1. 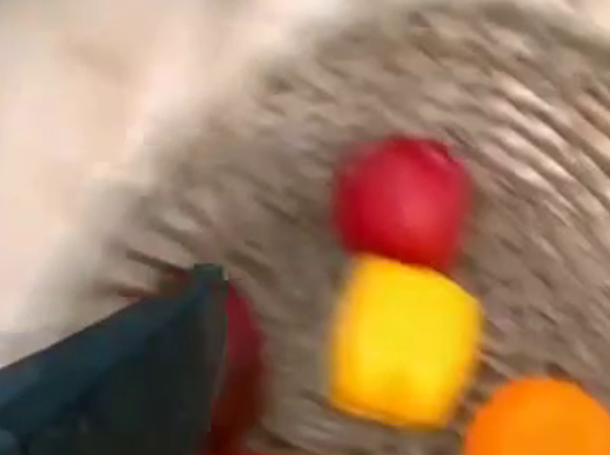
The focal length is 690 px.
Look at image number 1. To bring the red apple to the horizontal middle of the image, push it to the left.
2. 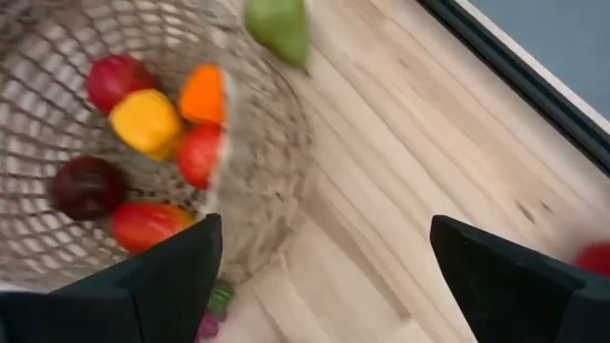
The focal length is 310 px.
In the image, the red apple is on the left.
